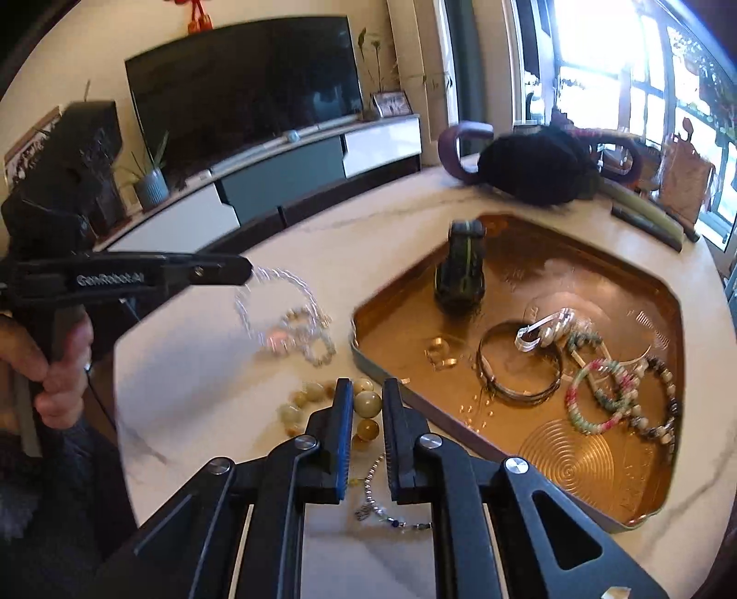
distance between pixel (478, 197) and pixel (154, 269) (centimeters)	39.3
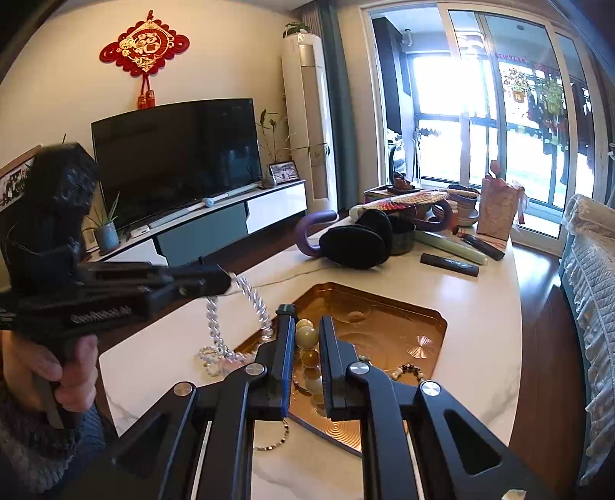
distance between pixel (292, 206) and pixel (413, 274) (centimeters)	137.8
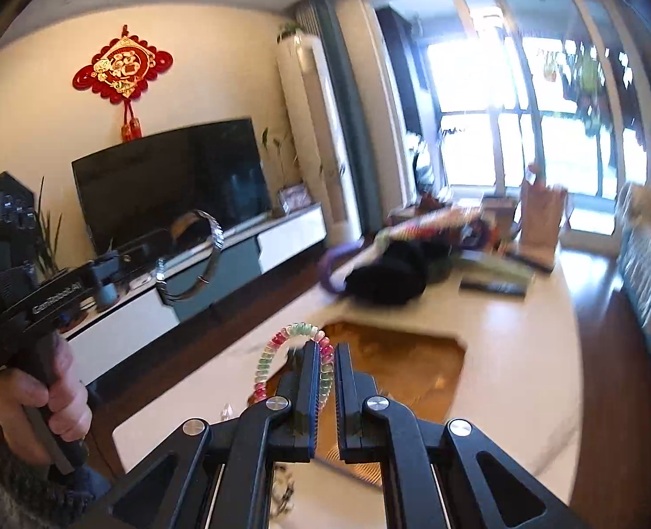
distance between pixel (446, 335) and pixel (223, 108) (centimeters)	179.0
